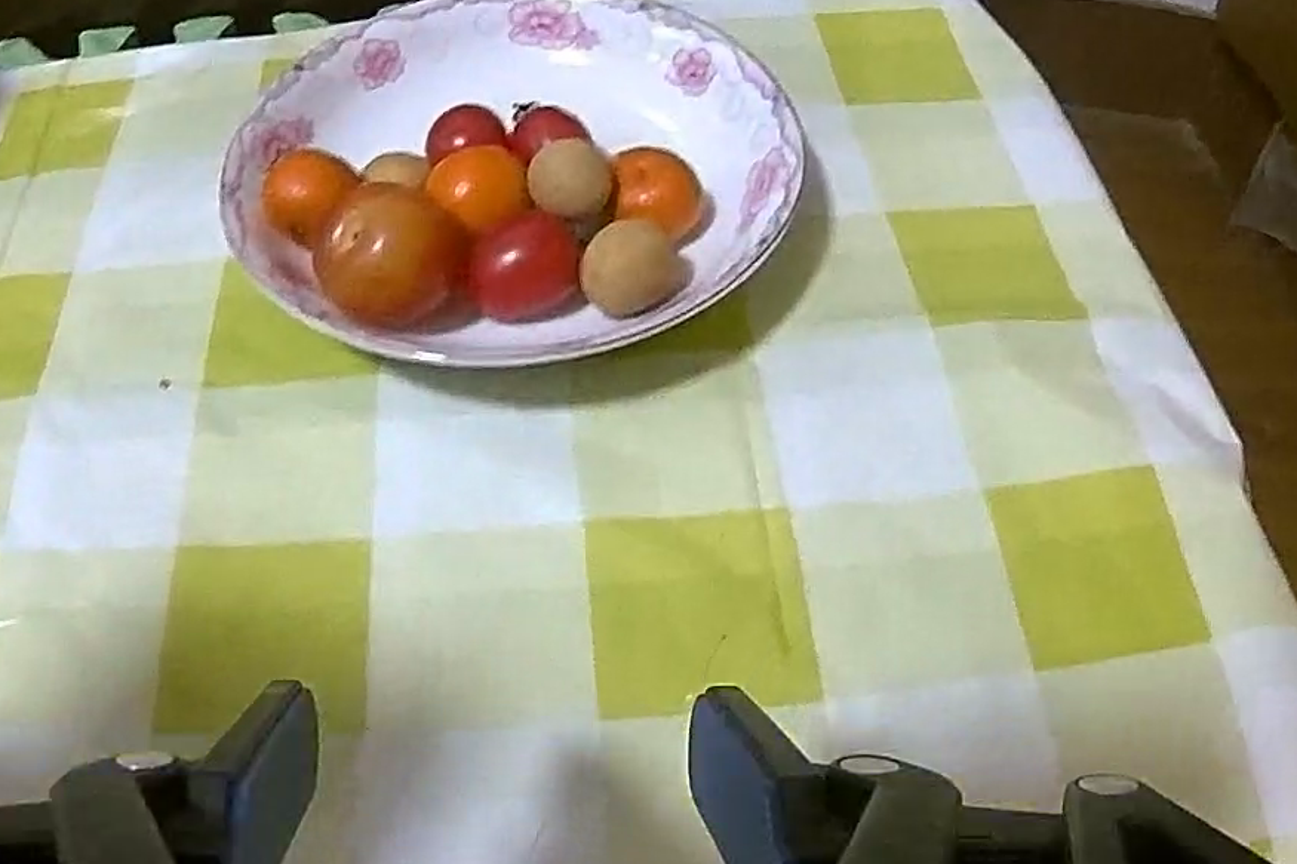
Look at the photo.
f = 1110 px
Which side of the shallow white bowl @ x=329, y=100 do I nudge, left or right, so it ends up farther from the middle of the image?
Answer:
right
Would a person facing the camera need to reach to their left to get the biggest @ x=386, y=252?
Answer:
no
